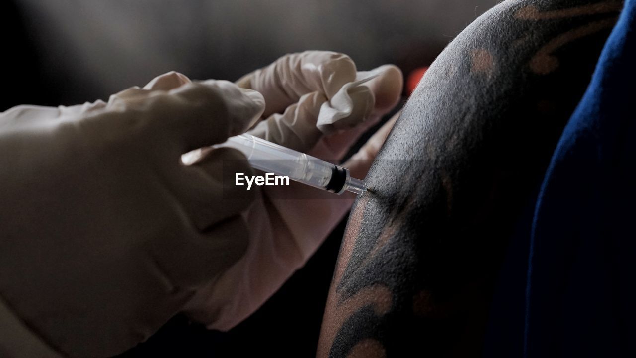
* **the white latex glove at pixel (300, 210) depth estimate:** 25.4 cm.
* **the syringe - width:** 1.0 cm.
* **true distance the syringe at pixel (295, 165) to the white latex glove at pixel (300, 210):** 4.8 cm.
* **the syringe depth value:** 21.0 cm.
